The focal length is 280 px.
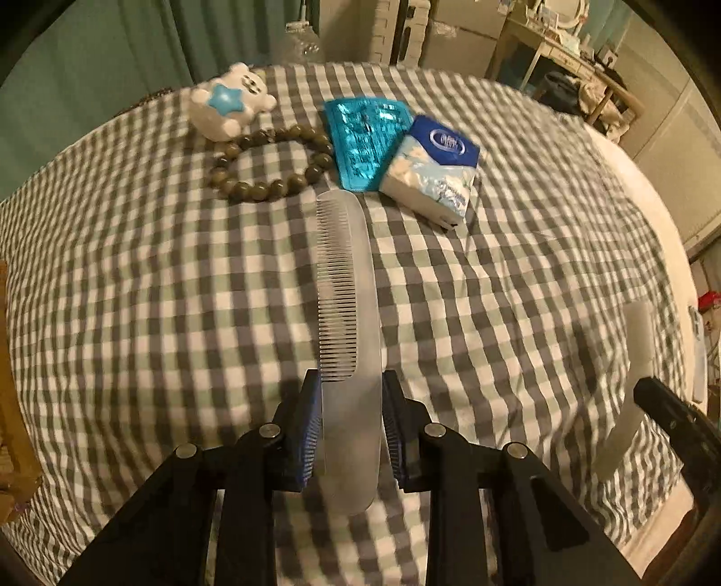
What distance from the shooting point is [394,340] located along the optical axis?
13.1 centimetres

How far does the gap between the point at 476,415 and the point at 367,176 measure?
14.4cm

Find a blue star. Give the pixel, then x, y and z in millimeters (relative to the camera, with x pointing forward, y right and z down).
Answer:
[228, 102], at (131, -79, -135)

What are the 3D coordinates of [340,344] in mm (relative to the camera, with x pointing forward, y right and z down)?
(121, -4, 16)

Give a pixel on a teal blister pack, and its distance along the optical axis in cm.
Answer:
(365, 140), 15.5 cm

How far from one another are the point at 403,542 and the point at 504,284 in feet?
0.49

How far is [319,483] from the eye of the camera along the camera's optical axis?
11.0cm

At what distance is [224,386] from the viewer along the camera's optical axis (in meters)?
0.12

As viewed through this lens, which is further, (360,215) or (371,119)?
(371,119)

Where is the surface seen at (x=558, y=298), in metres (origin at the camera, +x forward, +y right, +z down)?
(0.140, 0.133, -0.006)

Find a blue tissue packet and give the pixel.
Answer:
(433, 171)

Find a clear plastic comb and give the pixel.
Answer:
[345,289]

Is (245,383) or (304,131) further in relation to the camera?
(304,131)

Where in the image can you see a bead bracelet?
(271, 165)

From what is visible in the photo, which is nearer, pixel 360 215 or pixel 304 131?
pixel 360 215

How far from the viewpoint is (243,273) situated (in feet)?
0.45

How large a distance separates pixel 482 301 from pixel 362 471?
0.348 feet

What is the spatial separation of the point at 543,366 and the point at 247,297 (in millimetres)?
166

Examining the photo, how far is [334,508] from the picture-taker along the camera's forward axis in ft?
0.34

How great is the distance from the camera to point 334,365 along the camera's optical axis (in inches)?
4.63

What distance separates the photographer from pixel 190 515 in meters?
0.04

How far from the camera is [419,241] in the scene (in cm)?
14.6
